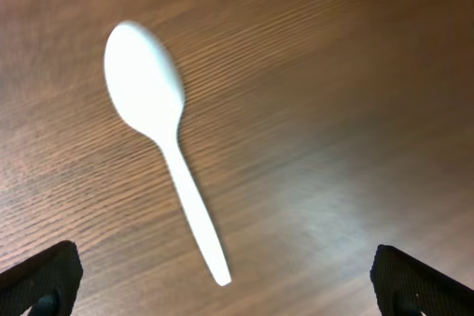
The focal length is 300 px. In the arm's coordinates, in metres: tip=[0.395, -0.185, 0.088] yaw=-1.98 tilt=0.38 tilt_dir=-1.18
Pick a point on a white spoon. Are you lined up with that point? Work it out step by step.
White spoon: pixel (140, 73)
Going straight down, the gripper lands at: (185, 179)
Gap right in the image ≈ -0.024 m
Gap up in the image ≈ 0.063 m
Image right, in the arm's axes = (cos(yaw), sin(yaw)) = (cos(-1.98), sin(-1.98)) = (-0.398, -0.917)
Image up, in the arm's axes = (-sin(yaw), cos(yaw)) = (0.917, -0.398)
Move = gap right × image right + gap up × image up = -0.024 × (-0.398, -0.917) + 0.063 × (0.917, -0.398) = (0.067, -0.003) m
Goal = tip + move = (0.395, -0.185) + (0.067, -0.003) = (0.462, -0.188) m
Distance to move = √(0.067² + (-0.003)²) = 0.067 m
Lined up (within 0.02 m)? 0.067 ≥ 0.02, so no
